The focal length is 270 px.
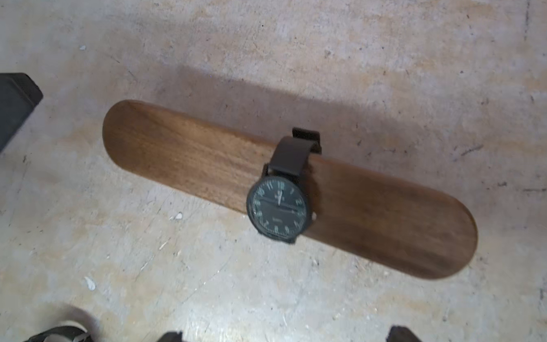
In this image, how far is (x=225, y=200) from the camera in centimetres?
18.3

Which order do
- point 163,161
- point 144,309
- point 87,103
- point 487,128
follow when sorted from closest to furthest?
point 163,161, point 487,128, point 144,309, point 87,103

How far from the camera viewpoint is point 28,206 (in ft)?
1.039

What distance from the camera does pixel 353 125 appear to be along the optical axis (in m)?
0.254

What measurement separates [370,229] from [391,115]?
0.425ft

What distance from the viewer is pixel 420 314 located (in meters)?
0.215

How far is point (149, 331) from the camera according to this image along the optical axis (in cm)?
26.2

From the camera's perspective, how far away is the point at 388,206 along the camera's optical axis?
0.155 meters

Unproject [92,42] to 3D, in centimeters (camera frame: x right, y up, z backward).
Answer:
(-20.7, 13.5, -33.5)

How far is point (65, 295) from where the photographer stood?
0.288 metres

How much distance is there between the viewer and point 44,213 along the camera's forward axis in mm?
311

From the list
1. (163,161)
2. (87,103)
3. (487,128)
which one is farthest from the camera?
(87,103)

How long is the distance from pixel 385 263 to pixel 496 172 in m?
0.144

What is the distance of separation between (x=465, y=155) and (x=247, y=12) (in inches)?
9.65

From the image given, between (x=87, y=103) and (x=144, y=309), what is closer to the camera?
(x=144, y=309)

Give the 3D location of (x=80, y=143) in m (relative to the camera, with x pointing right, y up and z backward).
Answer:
(-0.214, 0.027, -0.316)

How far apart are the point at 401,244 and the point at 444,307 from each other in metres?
0.111

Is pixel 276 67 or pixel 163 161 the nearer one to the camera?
pixel 163 161

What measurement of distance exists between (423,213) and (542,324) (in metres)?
0.158

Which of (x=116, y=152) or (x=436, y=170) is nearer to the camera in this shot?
(x=116, y=152)

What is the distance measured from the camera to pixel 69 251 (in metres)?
0.296

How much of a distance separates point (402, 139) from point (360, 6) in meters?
0.127

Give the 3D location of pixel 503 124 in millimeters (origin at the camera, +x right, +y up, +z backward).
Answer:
(193, 36, -227)
